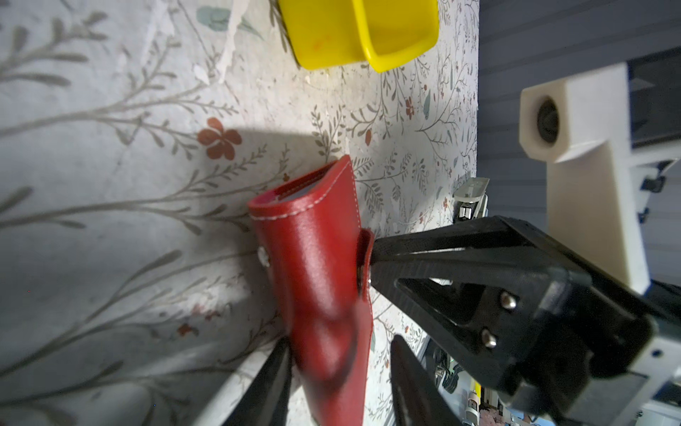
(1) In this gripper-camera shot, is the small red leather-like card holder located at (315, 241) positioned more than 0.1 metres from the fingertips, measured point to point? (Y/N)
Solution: N
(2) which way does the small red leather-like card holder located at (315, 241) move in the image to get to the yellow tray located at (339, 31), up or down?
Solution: Up
